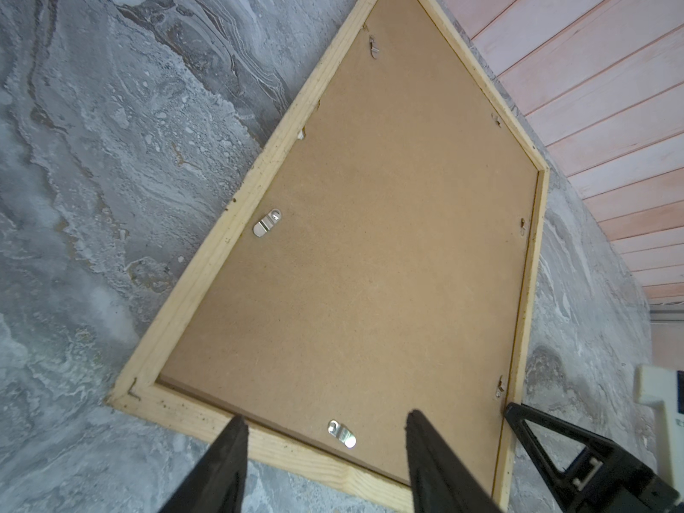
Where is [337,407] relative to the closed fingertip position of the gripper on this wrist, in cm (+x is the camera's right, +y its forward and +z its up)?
(0.2, 10.0, -4.2)

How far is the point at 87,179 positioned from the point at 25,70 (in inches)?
2.19

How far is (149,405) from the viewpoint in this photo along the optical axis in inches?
5.27

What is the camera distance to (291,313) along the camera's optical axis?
0.184 metres

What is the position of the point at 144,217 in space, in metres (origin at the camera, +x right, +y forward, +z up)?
(-0.111, 0.157, 0.020)

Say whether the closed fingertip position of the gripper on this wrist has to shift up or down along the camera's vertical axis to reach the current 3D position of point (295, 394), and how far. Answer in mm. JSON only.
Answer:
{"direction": "down", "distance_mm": 28}

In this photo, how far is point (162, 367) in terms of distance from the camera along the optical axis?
0.459 ft

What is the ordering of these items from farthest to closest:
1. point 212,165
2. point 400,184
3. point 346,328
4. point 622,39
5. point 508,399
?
point 622,39, point 508,399, point 400,184, point 346,328, point 212,165

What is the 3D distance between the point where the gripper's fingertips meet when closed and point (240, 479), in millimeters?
27

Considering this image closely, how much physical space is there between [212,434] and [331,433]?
0.251ft

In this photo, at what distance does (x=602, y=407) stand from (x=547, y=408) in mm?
183

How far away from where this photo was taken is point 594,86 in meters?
0.412

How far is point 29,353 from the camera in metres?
0.122

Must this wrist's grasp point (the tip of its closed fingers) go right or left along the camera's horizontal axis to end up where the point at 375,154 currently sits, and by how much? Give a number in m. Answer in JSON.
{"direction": "right", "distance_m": 0.033}

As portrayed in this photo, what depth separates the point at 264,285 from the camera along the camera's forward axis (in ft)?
0.583

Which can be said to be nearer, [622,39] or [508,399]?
[508,399]

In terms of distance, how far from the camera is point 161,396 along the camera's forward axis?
13.7cm

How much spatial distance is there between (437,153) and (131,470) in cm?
32.8

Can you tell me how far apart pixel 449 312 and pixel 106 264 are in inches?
10.28

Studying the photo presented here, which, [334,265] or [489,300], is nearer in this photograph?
[334,265]

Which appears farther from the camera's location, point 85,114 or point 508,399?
point 508,399

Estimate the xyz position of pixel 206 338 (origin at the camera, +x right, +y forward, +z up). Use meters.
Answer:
(-0.075, 0.155, -0.043)

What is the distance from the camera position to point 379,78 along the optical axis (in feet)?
0.882

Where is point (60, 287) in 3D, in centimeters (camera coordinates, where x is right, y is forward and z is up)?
(-13.7, 13.2, -1.4)

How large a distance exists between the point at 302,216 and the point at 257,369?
97 millimetres

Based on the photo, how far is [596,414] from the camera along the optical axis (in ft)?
1.480

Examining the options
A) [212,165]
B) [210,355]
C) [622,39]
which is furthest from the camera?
[622,39]
